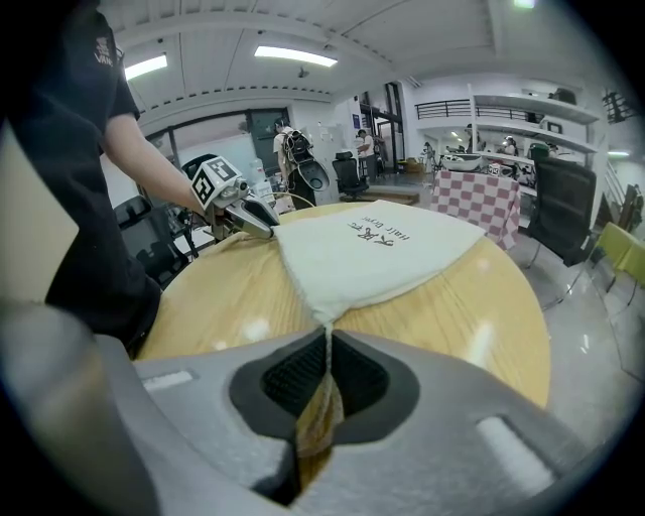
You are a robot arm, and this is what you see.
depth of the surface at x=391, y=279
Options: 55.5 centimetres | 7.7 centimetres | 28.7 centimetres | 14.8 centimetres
14.8 centimetres
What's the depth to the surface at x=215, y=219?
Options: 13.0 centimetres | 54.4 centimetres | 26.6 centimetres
26.6 centimetres
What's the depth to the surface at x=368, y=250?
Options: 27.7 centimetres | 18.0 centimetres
18.0 centimetres
